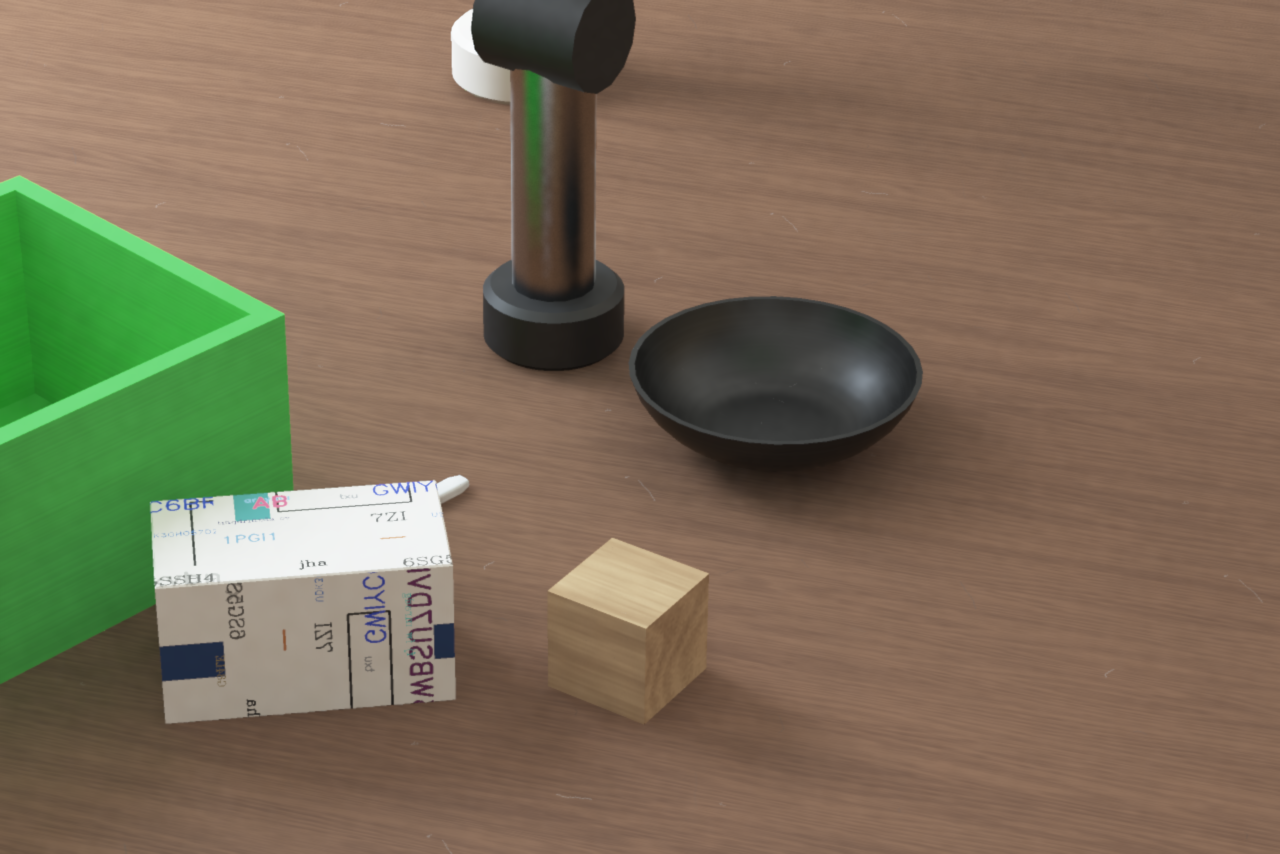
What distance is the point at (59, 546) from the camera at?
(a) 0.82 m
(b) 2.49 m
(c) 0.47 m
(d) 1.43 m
d
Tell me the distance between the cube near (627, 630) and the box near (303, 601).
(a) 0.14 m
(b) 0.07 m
a
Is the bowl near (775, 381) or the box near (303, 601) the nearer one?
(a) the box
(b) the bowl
a
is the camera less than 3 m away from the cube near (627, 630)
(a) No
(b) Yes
b
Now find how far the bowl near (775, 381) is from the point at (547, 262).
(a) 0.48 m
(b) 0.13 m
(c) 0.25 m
b
